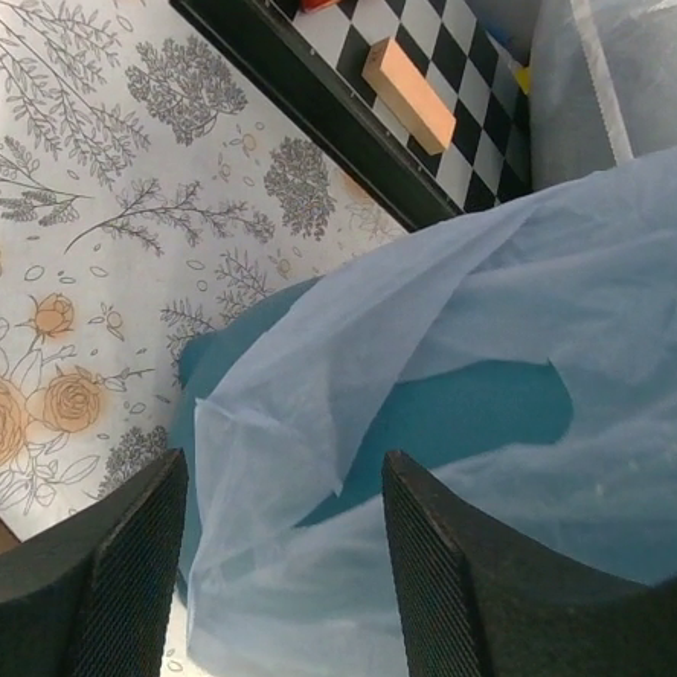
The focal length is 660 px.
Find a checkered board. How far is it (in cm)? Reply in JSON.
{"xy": [479, 171], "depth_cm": 47.3}
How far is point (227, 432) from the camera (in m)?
0.194
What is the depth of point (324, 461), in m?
0.190
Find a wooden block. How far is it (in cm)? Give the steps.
Location: (394, 77)
Edge pixels: (371, 49), (448, 145)
Span in the image = sqrt((448 - 371)^2 + (145 - 49)^2) = 123 px
Real span ≈ 7.7 cm
Distance from the camera = focal length * real span / span in the image = 660 * 7.7 / 123 = 41.3 cm
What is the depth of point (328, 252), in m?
0.415
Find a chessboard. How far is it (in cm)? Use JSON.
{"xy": [299, 52], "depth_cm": 34.7}
